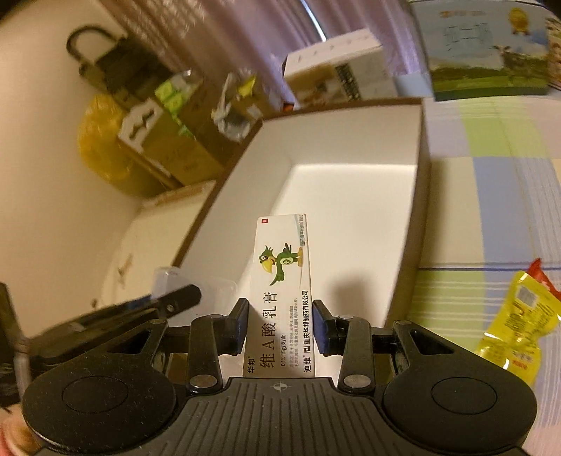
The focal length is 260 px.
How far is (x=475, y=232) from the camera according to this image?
0.252 m

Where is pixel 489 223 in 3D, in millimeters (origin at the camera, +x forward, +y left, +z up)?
(246, -257, 24)

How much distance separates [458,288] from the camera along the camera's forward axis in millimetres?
238

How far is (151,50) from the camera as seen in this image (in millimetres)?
1233

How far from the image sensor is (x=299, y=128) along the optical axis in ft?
1.169

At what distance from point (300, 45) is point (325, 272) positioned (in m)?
1.336

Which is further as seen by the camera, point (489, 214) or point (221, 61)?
point (221, 61)

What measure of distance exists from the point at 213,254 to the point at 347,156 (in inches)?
9.52

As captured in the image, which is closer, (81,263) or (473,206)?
(473,206)

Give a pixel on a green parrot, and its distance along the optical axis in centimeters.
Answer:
[285, 257], 14.9 centimeters

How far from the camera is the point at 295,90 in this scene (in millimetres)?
397

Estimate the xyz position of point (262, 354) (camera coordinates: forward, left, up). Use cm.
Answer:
(11.8, 0.8, -5.3)

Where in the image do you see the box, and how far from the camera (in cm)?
(351, 203), 36.2 cm

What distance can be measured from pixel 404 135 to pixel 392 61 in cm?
118.4

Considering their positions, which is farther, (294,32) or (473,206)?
(294,32)

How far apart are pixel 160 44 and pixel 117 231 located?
122.1 cm

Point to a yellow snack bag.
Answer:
[519, 316]

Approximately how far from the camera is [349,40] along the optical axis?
14.64 inches

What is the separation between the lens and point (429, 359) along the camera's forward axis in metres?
0.060

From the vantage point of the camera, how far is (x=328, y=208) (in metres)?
0.378

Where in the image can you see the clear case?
(168, 281)
